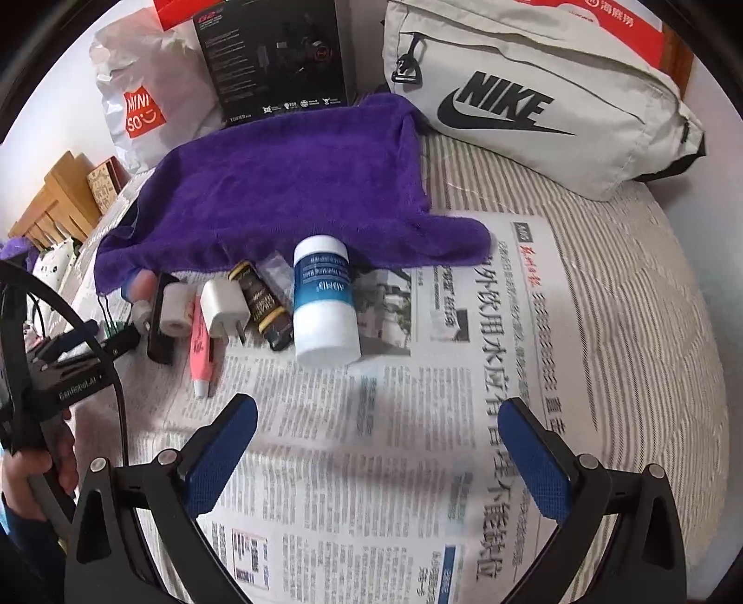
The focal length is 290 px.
A ruler laid along the tube would read about 0.081m.
When the newspaper and the grey Nike bag are compared by camera distance, the farther is the grey Nike bag.
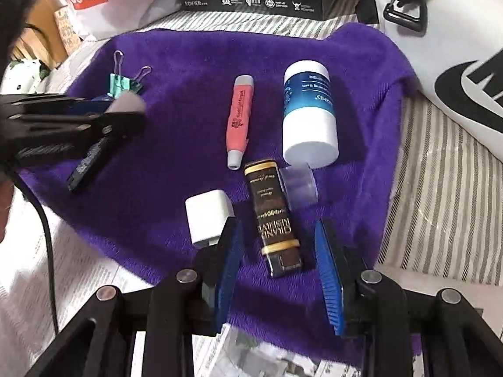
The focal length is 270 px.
When the pink marker and the black-and-gold tube are compared by camera distance, the farther is the pink marker.
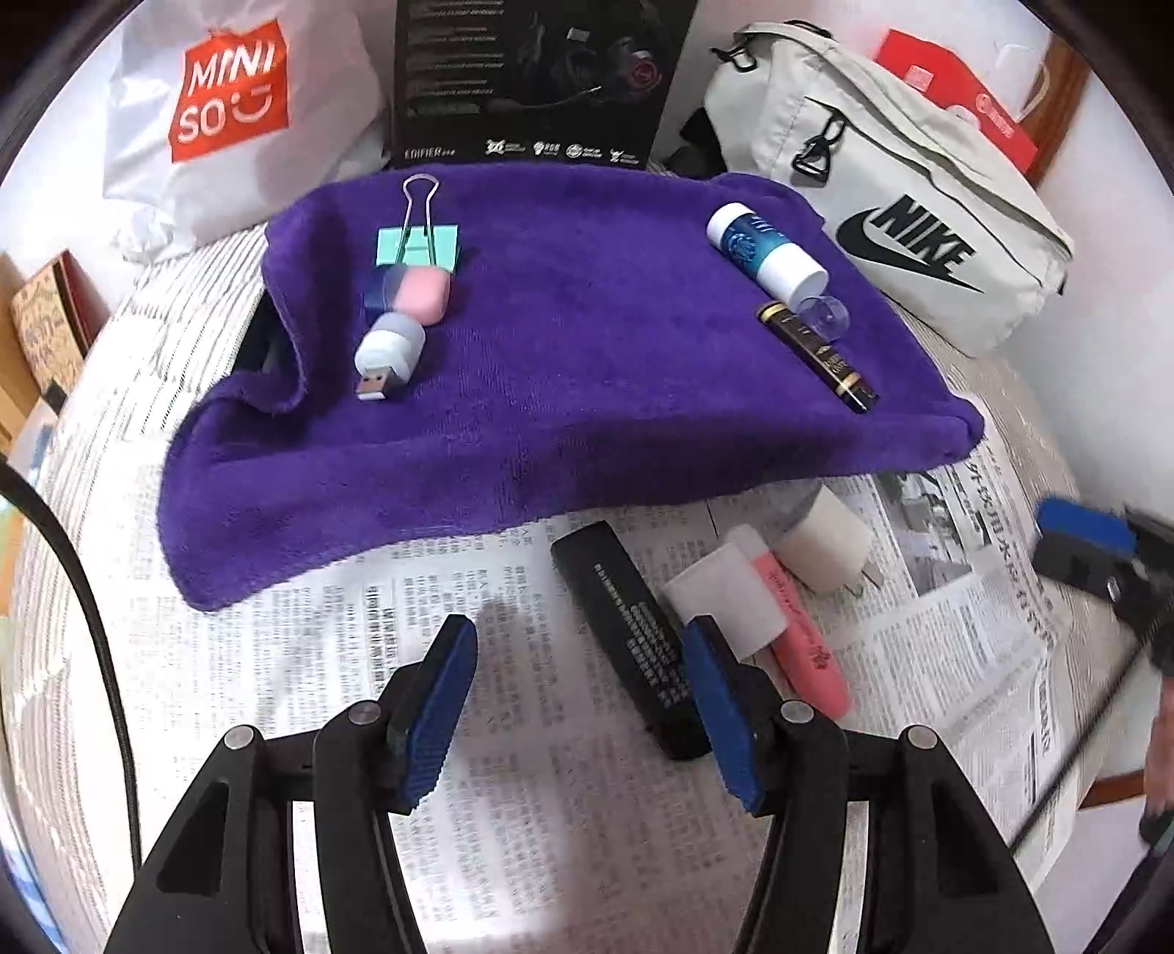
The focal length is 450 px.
When the black stick and the towel are compared by camera distance, the farther is the towel.
